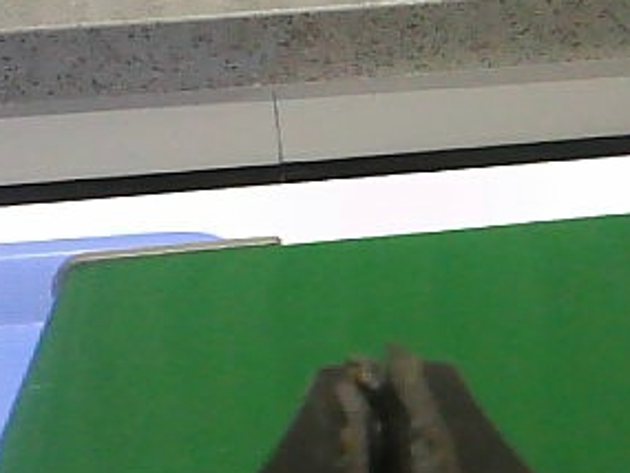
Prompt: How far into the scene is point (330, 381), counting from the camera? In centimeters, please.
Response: 10.7 cm from the camera.

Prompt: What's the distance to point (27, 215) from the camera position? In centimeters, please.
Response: 57.2 cm, roughly.

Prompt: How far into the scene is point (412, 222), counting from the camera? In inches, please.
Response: I'd say 20.7 in.

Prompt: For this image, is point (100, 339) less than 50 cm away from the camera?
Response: yes

